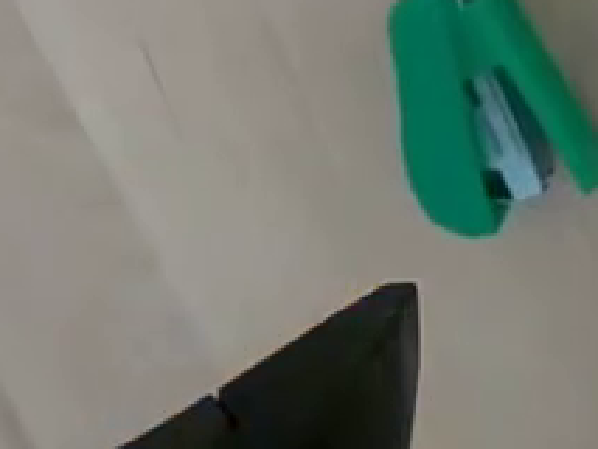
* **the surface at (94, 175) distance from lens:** 19.2cm.
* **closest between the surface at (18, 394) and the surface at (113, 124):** The surface at (113, 124).
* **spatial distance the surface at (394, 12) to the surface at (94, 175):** 8.3cm.
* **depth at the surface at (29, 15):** 18.2cm.
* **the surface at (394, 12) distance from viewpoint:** 13.0cm.
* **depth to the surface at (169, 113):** 17.7cm.
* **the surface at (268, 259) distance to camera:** 18.0cm.
